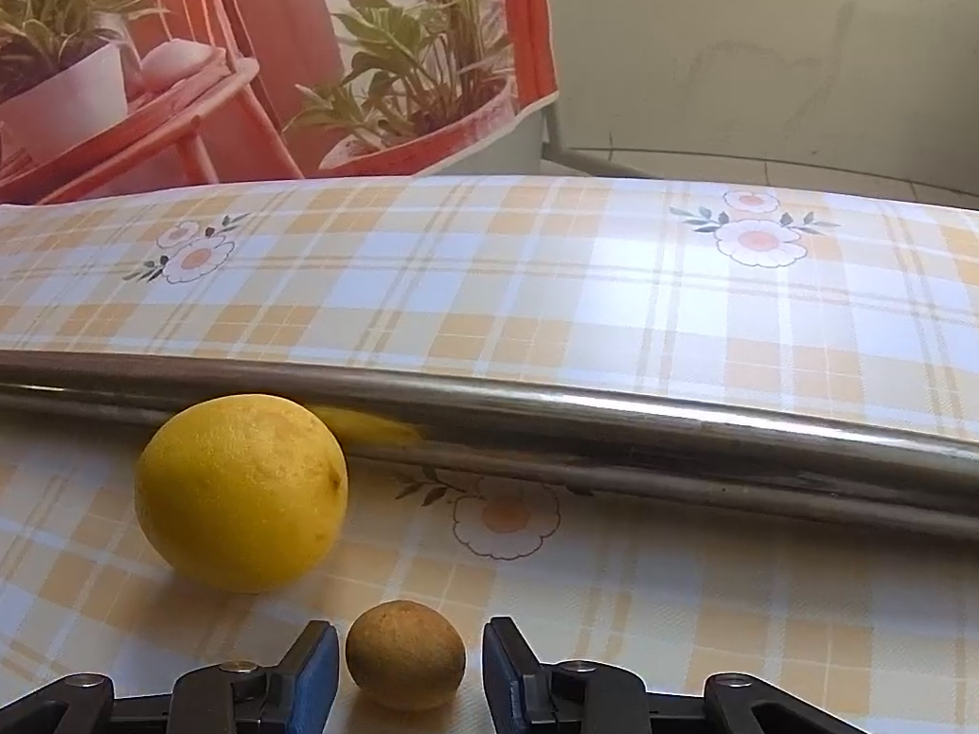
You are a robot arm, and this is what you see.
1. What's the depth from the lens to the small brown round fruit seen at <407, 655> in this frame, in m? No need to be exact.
It's 0.16 meters away.
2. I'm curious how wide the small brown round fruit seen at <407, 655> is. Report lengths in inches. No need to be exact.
Close to 1 inch.
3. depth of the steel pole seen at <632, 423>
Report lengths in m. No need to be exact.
Roughly 0.18 meters from the viewpoint.
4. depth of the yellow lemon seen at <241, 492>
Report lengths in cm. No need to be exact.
About 17 centimeters.
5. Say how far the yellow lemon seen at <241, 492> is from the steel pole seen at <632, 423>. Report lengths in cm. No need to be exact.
Roughly 10 centimeters.
